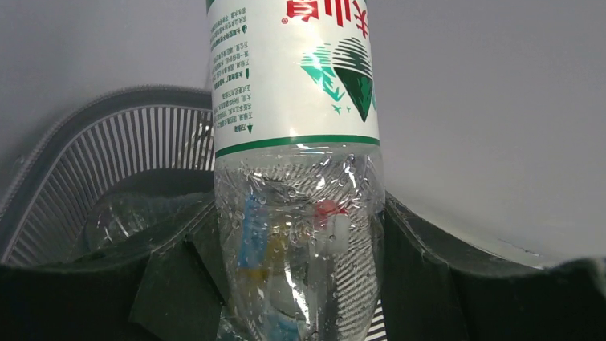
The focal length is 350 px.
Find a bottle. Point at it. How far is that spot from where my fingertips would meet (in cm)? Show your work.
Where the fingertips would meet: at (305, 191), depth ≈ 14.9 cm
Bottle: at (301, 194), depth ≈ 10.0 cm
Ahead = object depth - fingertip depth = 10.0 - 14.9 = -4.9 cm
Right of the fingertips ≈ 0.0 cm
Down from the fingertips ≈ -0.4 cm
Straight-line distance = √(ahead² + right² + down²) = √((-4.9)² + 0.0² + (-0.4)²) = 4.9 cm
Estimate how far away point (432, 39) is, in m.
0.445
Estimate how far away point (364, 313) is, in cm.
10.7
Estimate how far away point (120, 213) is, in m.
0.307
